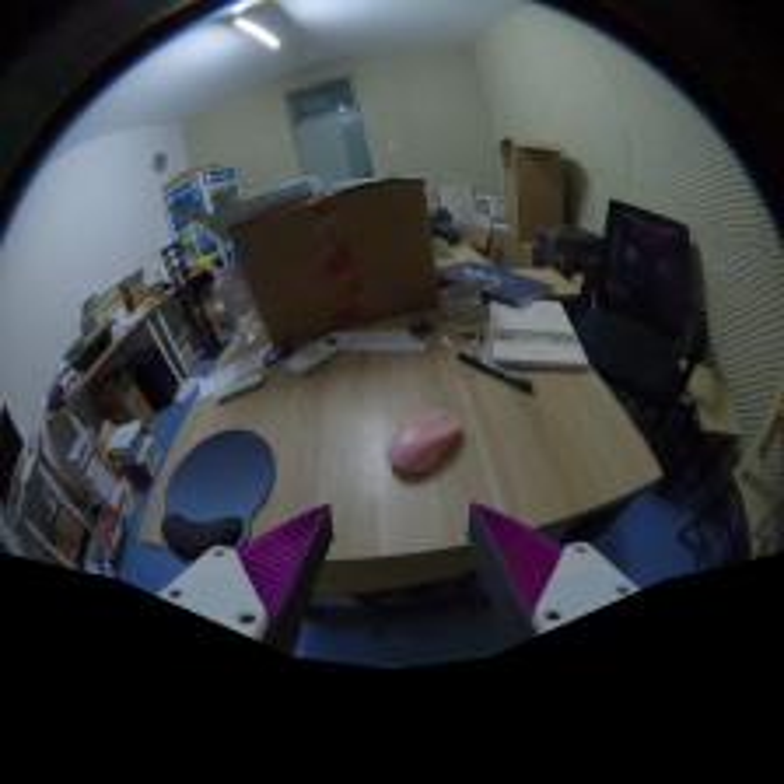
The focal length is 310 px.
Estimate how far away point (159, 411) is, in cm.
193.2
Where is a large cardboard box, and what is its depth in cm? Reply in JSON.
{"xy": [362, 253], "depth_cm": 59.2}
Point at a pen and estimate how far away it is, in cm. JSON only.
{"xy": [491, 369], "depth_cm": 48.4}
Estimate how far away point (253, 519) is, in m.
0.348
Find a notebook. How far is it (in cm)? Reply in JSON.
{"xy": [537, 334], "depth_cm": 53.2}
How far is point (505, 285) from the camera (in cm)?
69.9
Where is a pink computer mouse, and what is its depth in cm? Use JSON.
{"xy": [421, 439], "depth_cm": 37.3}
